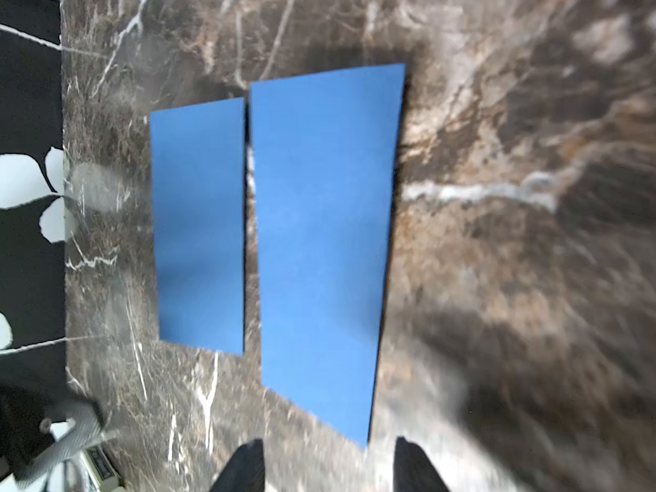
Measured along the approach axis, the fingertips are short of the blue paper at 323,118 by 8 cm.
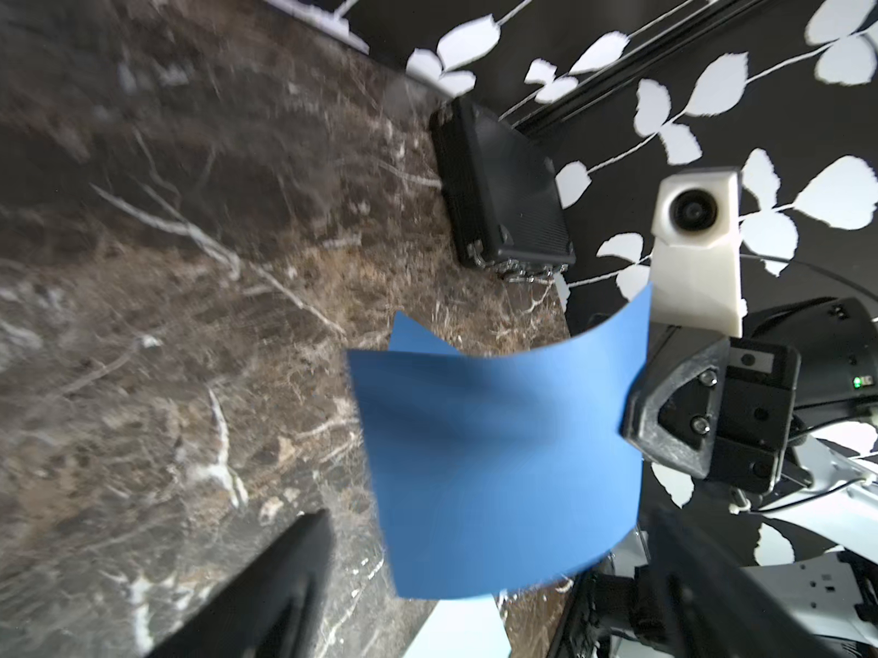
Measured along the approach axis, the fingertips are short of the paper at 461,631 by 13 cm.
